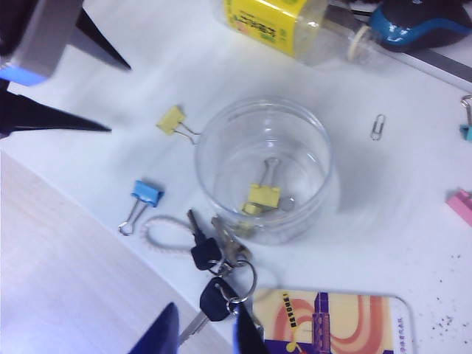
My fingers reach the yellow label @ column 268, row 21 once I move 0.029m right, 0.040m up and 0.286m forward.
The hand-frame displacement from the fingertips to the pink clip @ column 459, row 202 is 0.174m right, 0.070m down and 0.150m forward.
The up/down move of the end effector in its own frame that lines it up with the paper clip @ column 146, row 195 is 0.089m down.
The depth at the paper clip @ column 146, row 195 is 0.299m.
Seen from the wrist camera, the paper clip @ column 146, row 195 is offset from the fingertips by 0.078m left.
